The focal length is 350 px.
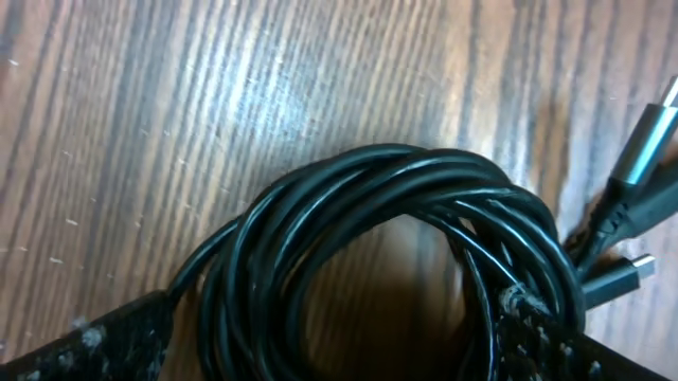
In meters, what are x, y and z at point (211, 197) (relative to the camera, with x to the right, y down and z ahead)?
(-0.040, 0.002, 0.106)

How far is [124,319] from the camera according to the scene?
2.95 inches

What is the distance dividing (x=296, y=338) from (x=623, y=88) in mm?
129

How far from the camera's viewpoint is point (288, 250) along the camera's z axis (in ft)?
0.313

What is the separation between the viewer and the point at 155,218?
0.106 m

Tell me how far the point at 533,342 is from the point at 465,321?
0.111 ft

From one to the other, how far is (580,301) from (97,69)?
0.156m

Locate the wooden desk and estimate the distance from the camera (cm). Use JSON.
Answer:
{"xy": [213, 95], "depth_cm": 10.3}

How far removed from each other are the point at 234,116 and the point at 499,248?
3.49 inches

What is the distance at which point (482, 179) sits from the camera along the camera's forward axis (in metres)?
0.097

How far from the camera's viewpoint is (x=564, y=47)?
107 millimetres

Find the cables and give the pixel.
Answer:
(373, 193)

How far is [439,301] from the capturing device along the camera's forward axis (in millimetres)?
112

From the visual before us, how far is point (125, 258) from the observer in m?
0.106

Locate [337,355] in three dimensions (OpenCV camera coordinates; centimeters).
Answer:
(-0.1, 5.3, 11.1)

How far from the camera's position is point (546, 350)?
75 mm
